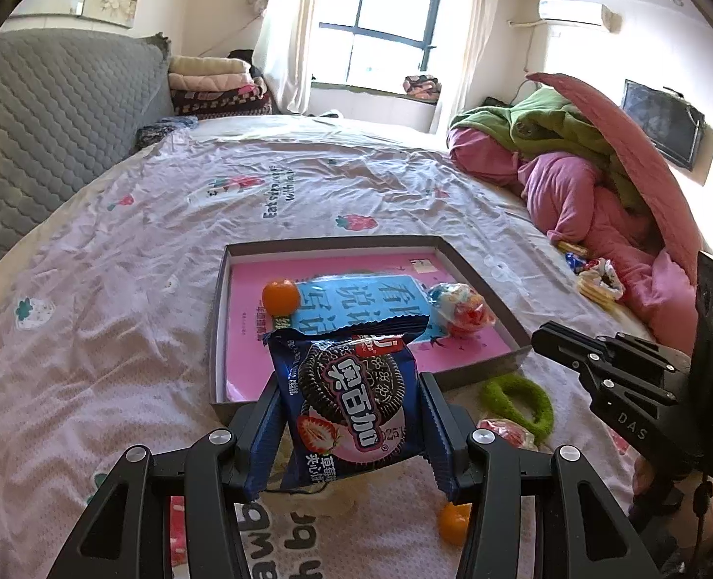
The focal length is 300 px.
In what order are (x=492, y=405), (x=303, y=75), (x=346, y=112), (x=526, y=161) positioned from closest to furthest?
(x=492, y=405), (x=526, y=161), (x=303, y=75), (x=346, y=112)

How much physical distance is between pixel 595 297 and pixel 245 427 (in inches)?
23.25

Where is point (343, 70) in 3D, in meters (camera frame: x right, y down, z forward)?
(-0.146, -2.464, 2.708)

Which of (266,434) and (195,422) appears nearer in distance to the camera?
(266,434)

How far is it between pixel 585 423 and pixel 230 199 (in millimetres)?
620

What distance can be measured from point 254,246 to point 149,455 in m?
0.326

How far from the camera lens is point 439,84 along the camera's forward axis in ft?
8.109

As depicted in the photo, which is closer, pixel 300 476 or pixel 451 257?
pixel 300 476

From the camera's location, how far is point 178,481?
0.058 meters

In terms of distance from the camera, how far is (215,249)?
38.0cm

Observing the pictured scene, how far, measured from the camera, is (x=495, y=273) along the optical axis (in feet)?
1.397

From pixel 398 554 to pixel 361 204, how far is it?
535 mm

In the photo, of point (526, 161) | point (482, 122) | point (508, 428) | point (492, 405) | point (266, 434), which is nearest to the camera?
point (266, 434)

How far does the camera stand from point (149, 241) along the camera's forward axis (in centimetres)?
36.3

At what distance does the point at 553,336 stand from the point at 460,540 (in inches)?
5.95

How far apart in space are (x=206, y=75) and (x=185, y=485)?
1968mm

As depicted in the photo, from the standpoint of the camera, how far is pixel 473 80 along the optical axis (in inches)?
93.61

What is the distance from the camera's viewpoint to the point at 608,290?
0.429 metres

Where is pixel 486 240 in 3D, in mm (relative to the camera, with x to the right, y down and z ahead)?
(243, -93, 519)

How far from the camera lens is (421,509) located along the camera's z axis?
0.552ft

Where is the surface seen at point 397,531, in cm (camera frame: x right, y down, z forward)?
(2.8, 16.6, 15.6)

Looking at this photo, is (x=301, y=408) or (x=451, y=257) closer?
(x=301, y=408)

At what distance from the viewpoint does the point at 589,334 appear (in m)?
0.347
